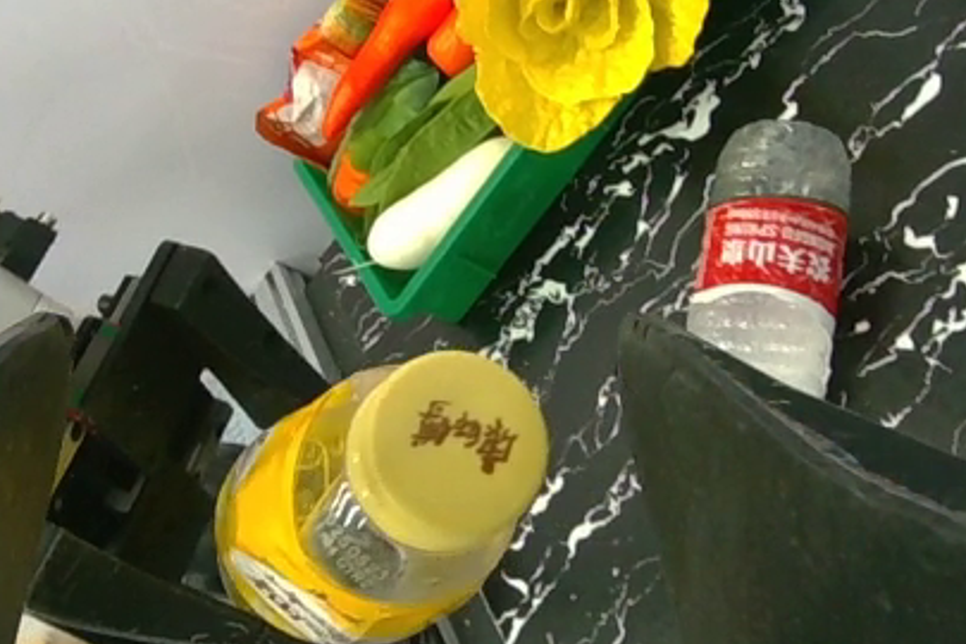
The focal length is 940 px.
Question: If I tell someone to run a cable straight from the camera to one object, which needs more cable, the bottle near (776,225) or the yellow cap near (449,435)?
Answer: The bottle

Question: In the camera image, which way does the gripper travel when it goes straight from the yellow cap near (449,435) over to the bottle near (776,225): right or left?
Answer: Right

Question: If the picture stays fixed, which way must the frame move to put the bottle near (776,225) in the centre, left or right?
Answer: Right

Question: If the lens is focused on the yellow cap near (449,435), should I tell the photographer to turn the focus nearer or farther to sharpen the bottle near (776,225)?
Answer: Farther

